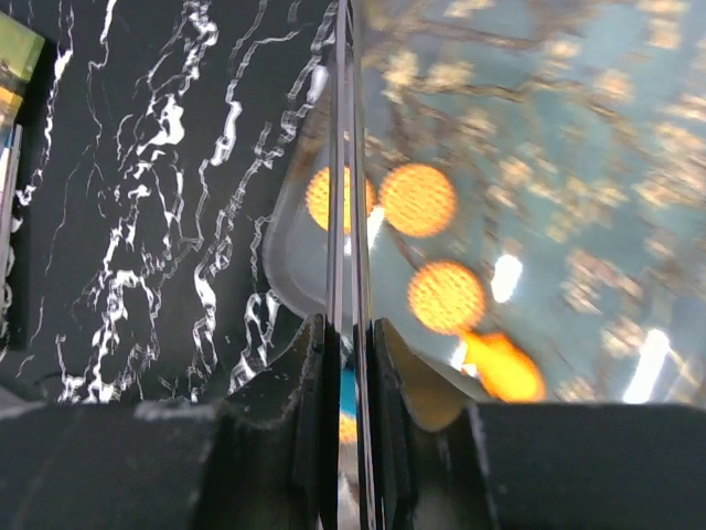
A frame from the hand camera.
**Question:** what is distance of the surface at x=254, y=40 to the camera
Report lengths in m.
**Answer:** 0.326 m

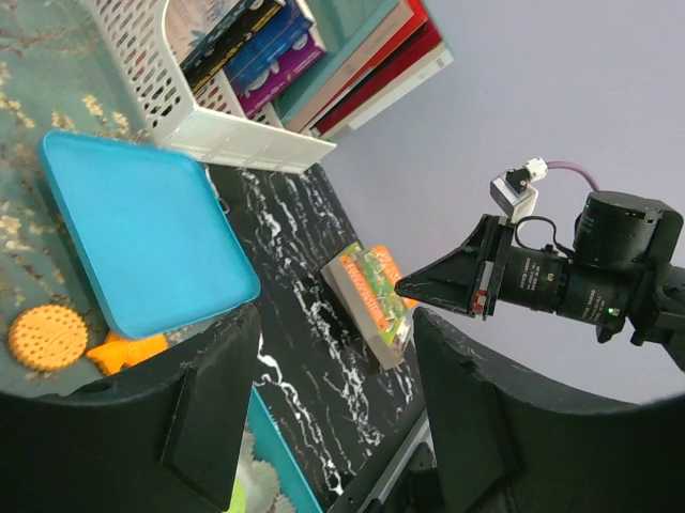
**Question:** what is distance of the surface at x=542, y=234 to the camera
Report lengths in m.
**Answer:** 0.730 m

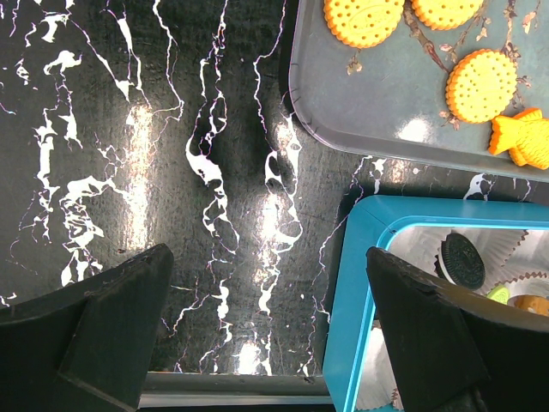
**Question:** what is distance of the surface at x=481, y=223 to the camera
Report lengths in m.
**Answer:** 0.212 m

